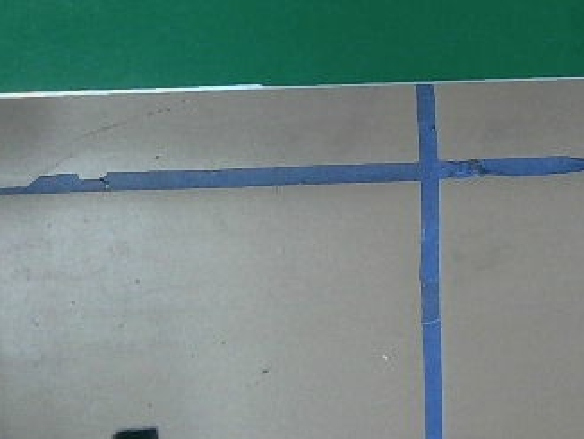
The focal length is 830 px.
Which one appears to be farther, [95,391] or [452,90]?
[95,391]

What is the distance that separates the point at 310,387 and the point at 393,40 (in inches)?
8.30

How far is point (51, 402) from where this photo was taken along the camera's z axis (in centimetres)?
49.3

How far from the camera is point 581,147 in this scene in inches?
17.37

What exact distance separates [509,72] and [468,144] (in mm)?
84

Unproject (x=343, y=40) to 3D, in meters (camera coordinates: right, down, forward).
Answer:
(0.023, -0.081, 0.371)

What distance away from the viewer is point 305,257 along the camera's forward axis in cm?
46.5

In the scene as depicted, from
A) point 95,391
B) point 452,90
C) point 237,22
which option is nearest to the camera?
point 237,22

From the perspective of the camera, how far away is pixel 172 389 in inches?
19.13

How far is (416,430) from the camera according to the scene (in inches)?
18.92

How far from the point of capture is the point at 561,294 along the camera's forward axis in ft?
1.504

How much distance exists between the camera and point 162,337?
480 millimetres

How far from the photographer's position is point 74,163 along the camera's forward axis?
1.520 feet

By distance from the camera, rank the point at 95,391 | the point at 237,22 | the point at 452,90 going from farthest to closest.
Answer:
the point at 95,391 > the point at 452,90 > the point at 237,22

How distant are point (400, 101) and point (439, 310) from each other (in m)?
0.120

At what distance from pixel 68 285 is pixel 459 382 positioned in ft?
0.740

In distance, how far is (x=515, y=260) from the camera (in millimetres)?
457

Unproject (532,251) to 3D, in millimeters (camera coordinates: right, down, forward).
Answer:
(133, 18, 455)

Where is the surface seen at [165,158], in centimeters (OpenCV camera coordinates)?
(-6.9, -3.4, 45.9)

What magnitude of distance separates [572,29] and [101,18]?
0.704 ft

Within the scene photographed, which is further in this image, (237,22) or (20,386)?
(20,386)

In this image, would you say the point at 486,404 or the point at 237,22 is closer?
the point at 237,22

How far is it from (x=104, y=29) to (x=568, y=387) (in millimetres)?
316
